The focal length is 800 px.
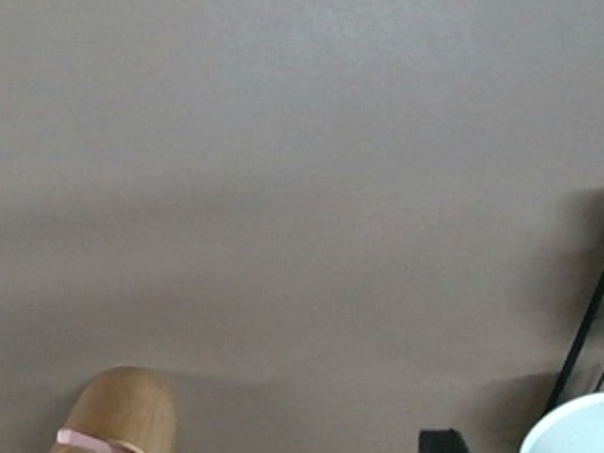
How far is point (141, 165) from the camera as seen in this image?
0.600 m

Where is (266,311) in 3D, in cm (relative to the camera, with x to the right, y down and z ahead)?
(-2.8, 6.5, 62.8)

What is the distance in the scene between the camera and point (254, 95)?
596 mm

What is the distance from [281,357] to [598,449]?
0.232 metres

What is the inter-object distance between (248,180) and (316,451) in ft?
0.732

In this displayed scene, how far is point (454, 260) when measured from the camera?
0.629m

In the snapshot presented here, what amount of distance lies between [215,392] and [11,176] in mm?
231

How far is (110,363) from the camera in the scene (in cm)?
62.7

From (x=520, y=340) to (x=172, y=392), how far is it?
0.274 m

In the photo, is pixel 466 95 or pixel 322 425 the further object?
pixel 322 425

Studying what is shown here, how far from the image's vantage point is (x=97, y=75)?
0.585 metres

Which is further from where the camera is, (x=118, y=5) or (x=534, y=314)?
(x=534, y=314)

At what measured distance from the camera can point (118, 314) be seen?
62.0cm

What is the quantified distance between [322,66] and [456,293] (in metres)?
0.203

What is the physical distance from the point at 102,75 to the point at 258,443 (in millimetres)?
313

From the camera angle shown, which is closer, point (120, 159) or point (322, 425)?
point (120, 159)

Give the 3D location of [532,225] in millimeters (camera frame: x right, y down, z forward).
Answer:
(175, -2, 628)

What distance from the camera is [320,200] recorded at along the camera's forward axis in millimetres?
614

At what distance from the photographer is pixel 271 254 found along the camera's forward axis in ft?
2.032

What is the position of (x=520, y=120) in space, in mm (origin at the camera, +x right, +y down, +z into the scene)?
(164, -81, 612)

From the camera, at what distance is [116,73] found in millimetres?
586
